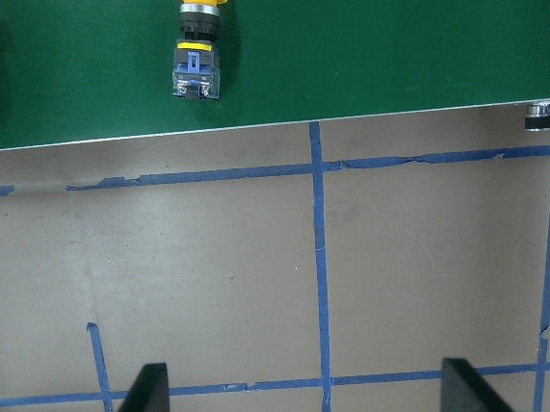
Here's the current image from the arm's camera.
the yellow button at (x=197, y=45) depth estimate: 32.4 cm
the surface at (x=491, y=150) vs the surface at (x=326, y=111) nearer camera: the surface at (x=326, y=111)
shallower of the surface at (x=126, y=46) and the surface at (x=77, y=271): the surface at (x=126, y=46)
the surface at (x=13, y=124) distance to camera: 35.4 cm
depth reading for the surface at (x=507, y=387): 49.9 cm
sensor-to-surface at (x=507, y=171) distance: 44.4 cm
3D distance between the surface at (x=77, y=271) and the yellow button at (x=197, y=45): 27.3 cm
